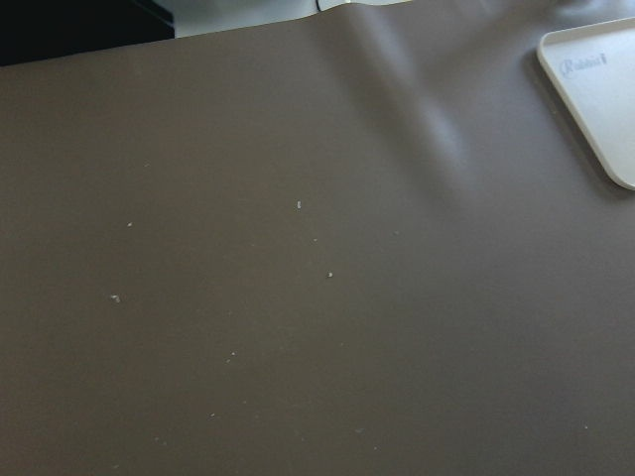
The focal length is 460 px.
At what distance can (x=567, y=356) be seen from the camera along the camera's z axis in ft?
1.414

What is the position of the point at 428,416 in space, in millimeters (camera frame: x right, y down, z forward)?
(92, 147, 385)

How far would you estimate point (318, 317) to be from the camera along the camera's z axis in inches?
15.17

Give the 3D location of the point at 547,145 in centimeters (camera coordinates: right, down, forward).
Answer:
(24.5, -10.2, 49.2)

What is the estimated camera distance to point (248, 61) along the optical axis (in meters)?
0.434

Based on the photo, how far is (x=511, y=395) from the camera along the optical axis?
0.408m

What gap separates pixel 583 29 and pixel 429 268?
38.0 cm

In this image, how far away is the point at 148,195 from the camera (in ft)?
1.242

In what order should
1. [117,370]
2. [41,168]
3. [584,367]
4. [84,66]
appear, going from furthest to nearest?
[584,367] → [84,66] → [41,168] → [117,370]

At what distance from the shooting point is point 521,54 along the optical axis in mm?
519

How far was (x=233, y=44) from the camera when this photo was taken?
0.435 m

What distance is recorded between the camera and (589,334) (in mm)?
443

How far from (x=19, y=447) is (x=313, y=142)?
1.073 ft

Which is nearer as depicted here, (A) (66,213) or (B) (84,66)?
(A) (66,213)

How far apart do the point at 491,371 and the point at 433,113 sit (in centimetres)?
25.5

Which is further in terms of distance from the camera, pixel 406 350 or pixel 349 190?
pixel 349 190

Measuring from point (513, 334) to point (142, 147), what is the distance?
36.8 centimetres

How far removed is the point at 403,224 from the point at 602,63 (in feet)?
1.129

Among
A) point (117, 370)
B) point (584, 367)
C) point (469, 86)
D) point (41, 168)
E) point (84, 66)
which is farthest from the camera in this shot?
point (469, 86)

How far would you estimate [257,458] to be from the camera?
0.347 meters

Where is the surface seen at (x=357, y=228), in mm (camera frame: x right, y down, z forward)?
(36, -11, 415)

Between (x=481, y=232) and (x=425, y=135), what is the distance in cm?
11.0

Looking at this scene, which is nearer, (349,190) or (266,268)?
(266,268)
